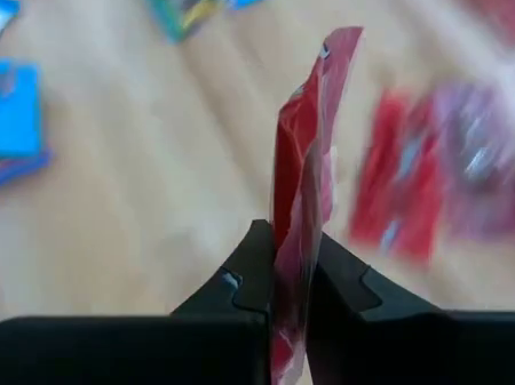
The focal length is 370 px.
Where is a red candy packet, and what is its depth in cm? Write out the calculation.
Position in the image: (397, 207)
Edges: (387, 251), (420, 101)
Span in pixels = √((420 − 387)² + (251 − 101)²) = 154 px
True span ≈ 11.0 cm
Distance from the camera = focal length × true span / span in pixels = 370 × 11.0 / 154 = 26.4 cm
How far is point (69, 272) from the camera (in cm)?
24.2
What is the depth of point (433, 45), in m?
0.280
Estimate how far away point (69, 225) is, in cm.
24.9
